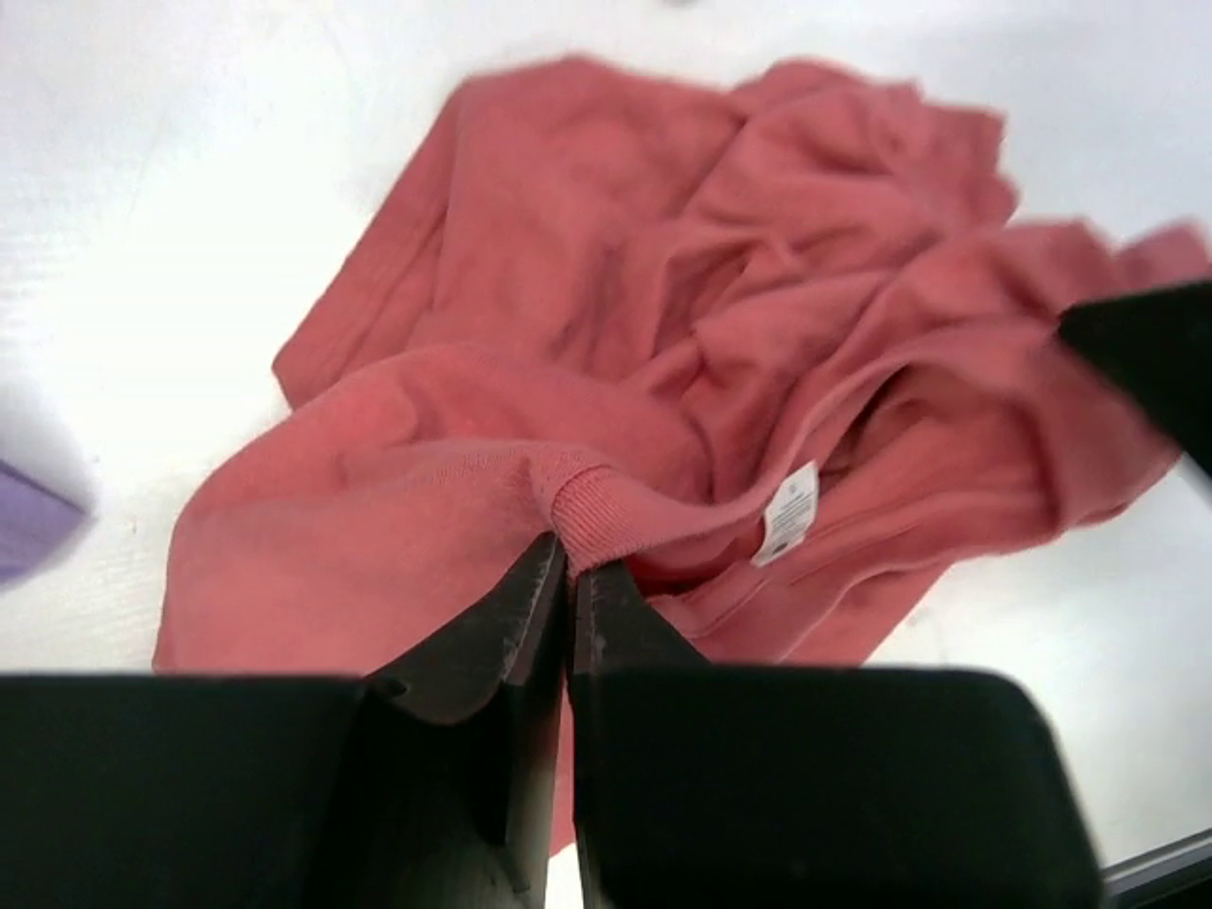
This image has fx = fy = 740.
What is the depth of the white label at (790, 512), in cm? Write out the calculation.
Physical size ≈ 3.4 cm
Opposite edges: (762, 565), (815, 469)
Apparent size = √((815 - 762)² + (565 - 469)²) = 110 px
Depth = focal length × physical size / apparent size = 740 × 3.4 / 110 = 22.9 cm
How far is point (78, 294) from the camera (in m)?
0.244
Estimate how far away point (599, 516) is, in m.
0.136
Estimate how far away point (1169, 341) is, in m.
0.177
